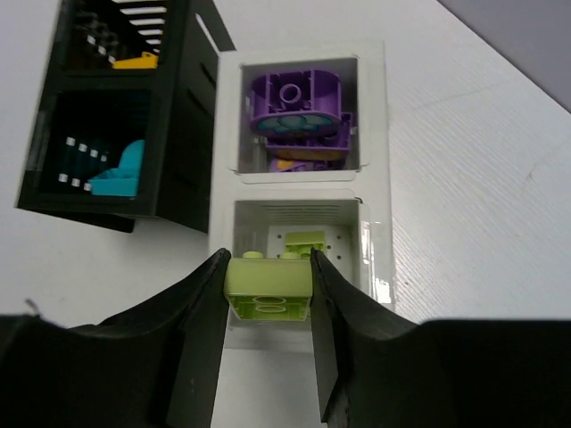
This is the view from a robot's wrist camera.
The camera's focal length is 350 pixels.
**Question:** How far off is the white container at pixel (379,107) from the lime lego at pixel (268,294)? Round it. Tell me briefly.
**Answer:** About 14 centimeters apart.

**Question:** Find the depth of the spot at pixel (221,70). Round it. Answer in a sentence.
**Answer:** It's roughly 23 centimeters from the lens.

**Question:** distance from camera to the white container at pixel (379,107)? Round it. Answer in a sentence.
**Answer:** The camera is 21 centimeters from the white container at pixel (379,107).

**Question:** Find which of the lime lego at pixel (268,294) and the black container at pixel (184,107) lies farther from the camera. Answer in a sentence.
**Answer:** The black container, it's more distant.

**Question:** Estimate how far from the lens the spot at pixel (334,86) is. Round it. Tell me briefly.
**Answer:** Roughly 24 centimeters.

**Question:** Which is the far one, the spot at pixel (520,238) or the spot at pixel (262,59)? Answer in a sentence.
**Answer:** It's the spot at pixel (520,238).

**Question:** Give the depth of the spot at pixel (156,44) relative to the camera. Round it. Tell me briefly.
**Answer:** 33 centimeters, roughly.

